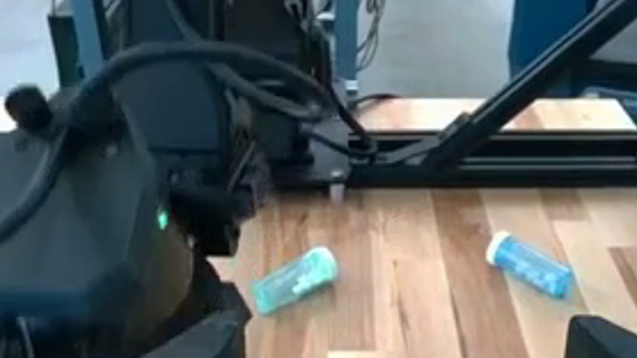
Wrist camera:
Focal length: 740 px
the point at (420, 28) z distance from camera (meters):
3.117
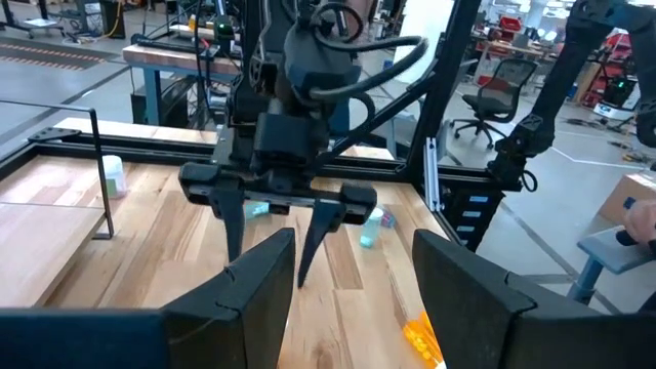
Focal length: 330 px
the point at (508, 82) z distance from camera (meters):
3.469
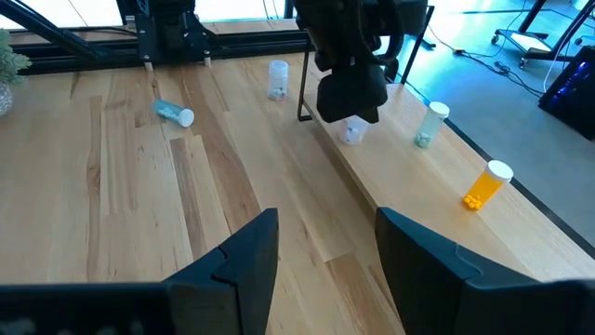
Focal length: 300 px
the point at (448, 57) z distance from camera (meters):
2.973
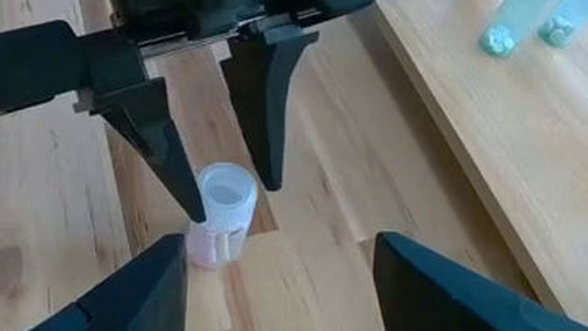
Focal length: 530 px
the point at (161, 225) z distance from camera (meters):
0.304
